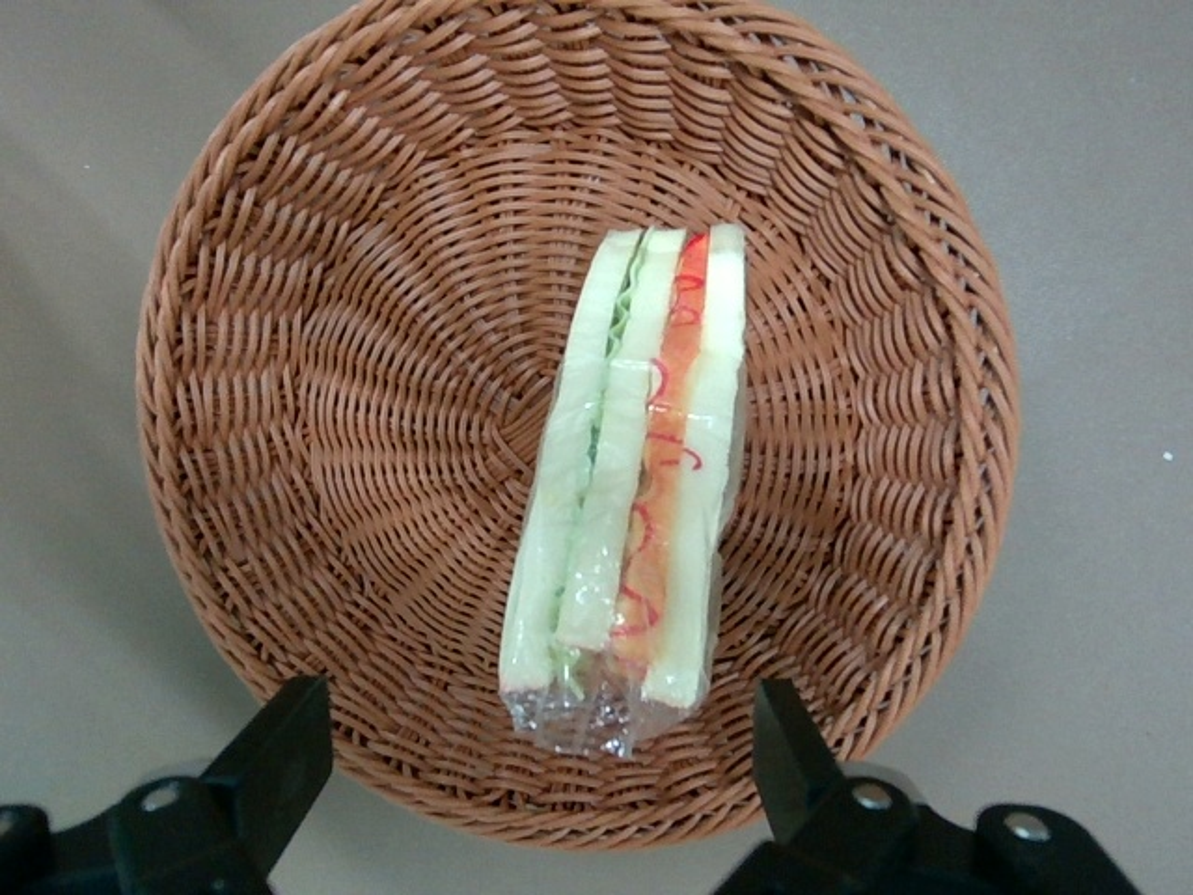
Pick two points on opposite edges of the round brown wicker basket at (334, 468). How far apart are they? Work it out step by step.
Actual size: about 29.2 cm
Edges: (140, 424), (1018, 424)
Size in pixels = 1018 - 140 = 878 px
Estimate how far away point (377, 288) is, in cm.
27.5
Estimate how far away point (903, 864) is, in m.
0.095
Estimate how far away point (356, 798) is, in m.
0.343
